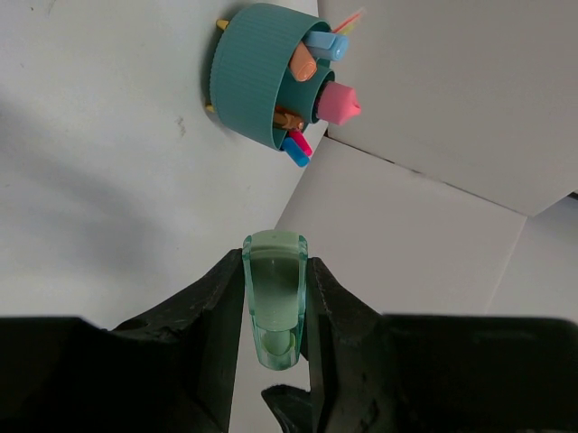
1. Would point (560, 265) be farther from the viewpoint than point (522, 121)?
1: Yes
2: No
1
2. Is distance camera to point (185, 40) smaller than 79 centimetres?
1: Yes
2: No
1
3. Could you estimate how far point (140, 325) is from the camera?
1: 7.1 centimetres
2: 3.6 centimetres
1
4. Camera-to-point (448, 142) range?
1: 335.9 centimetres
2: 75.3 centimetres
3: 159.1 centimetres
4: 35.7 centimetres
2
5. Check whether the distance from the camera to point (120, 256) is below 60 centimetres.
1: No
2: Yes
2
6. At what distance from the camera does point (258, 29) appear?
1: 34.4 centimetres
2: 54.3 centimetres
1
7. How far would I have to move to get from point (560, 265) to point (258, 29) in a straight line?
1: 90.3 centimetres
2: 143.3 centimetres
1
